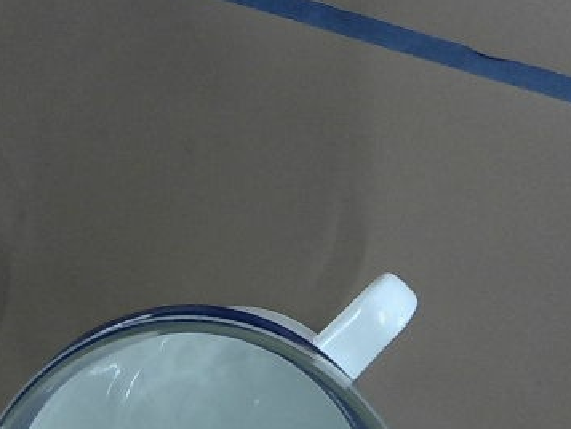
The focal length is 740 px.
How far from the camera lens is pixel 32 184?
0.30 m

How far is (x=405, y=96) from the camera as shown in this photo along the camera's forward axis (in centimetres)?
29.8

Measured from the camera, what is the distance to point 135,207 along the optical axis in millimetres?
300

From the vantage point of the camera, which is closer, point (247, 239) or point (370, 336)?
point (370, 336)

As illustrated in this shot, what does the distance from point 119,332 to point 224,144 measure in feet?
0.34

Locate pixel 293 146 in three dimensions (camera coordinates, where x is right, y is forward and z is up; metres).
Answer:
(0.003, 0.299, 0.027)

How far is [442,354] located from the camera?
291 millimetres

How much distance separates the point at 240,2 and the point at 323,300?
125 millimetres

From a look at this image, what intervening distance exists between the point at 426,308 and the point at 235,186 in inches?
3.53

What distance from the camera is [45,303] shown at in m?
0.30

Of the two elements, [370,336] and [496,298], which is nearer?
[370,336]

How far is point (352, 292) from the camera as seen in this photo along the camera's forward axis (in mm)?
295

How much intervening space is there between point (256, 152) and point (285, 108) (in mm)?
21

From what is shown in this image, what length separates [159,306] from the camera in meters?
0.30

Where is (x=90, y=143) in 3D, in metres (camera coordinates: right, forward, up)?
(-0.079, 0.303, 0.029)

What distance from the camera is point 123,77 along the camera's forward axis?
303 millimetres

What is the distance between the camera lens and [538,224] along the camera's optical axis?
11.50 inches

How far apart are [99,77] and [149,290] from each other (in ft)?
0.29

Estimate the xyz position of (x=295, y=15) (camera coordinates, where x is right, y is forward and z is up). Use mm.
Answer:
(4, 301, 80)
